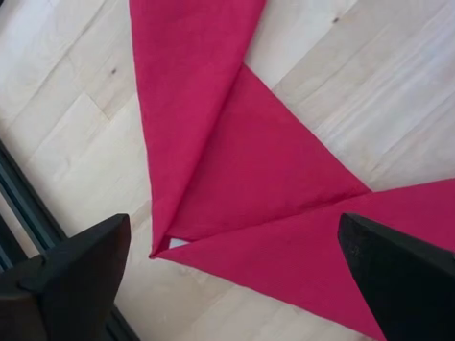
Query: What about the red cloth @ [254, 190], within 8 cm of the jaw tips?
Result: no
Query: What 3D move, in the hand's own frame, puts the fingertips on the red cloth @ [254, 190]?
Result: right 2.6 cm, down 3.9 cm, forward 13.0 cm
